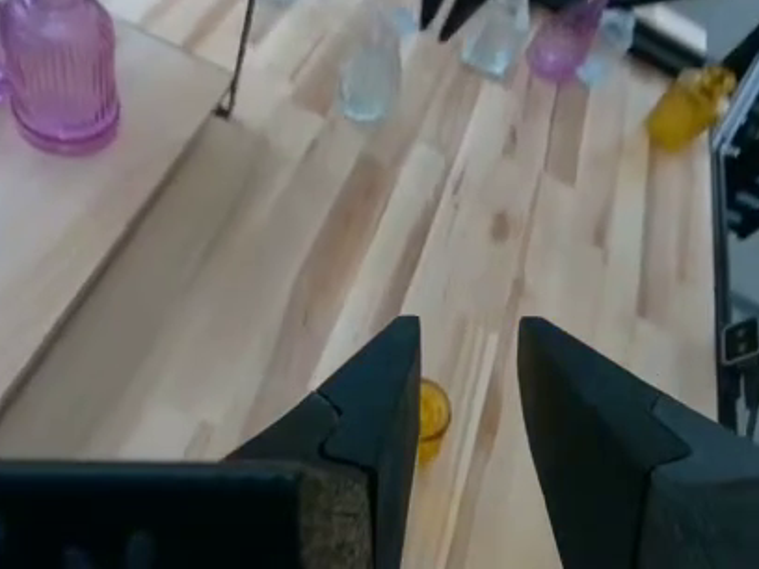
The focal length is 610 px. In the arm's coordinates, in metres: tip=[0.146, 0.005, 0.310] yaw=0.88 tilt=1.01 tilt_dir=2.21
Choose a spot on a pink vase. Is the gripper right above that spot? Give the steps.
Pink vase: at (56, 23)
Where the gripper would land: (250, 566)
Gap right in the image: about -0.169 m
Gap up in the image: about 0.250 m
Image right, in the arm's axes = (cos(yaw), sin(yaw)) = (cos(0.88), sin(0.88)) = (0.637, 0.771)
Image up, in the arm's axes = (-sin(yaw), cos(yaw)) = (-0.771, 0.637)
Move = gap right * image right + gap up * image up = -0.169 * (0.637, 0.771) + 0.250 * (-0.771, 0.637) = (-0.300, 0.029) m
Goal = tip + move = (0.146, 0.005) + (-0.300, 0.029) = (-0.154, 0.034) m
Distance to move = sqrt((-0.300)^2 + 0.029^2) = 0.301 m
Lined up (within 0.02 m)? 0.301 >= 0.02, so no
